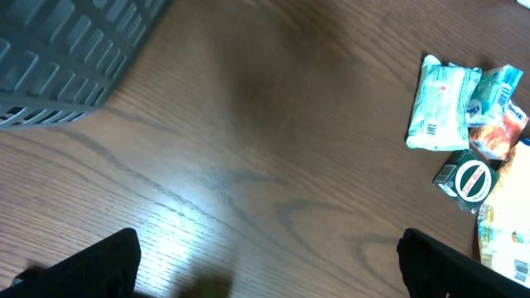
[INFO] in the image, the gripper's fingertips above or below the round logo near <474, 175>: below
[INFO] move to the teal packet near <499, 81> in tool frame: 29 cm to the right; 0 cm up; 26 cm forward
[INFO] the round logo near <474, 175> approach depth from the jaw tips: 24 cm
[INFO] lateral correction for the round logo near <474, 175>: 28 cm to the right
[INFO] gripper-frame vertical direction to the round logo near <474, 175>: down
